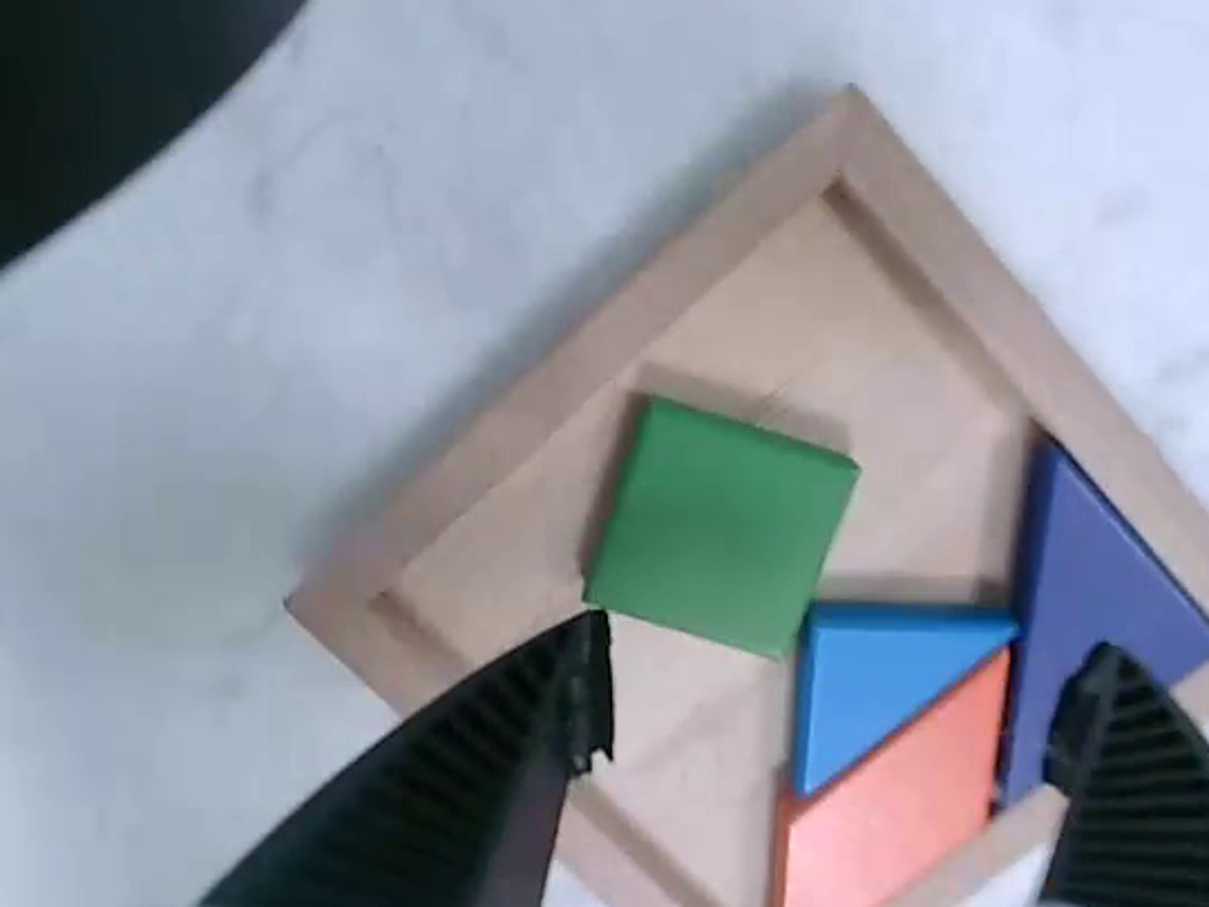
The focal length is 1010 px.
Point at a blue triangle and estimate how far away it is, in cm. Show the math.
Pixel: (879, 675)
Edges: (825, 604), (914, 719)
Apparent size = √((914 - 825)² + (719 - 604)²) = 145 px
Actual size ≈ 2.6 cm
Distance = focal length × actual size / apparent size = 1010 × 2.6 / 145 = 18.1 cm
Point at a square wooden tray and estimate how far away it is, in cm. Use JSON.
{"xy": [588, 385], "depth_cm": 16.5}
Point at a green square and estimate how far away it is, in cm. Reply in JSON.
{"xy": [720, 528], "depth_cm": 16.4}
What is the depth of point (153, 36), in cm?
14.9
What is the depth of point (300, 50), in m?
0.155
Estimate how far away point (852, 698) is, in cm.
17.4
